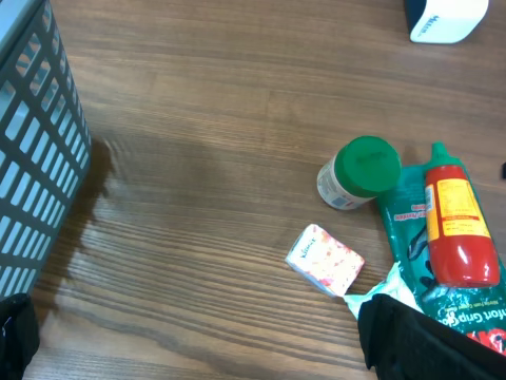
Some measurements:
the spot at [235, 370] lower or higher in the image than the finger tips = lower
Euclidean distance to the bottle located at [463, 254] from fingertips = 0.394 m
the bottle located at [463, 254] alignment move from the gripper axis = right 0.282 m, down 0.152 m
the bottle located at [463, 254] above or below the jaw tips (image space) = above
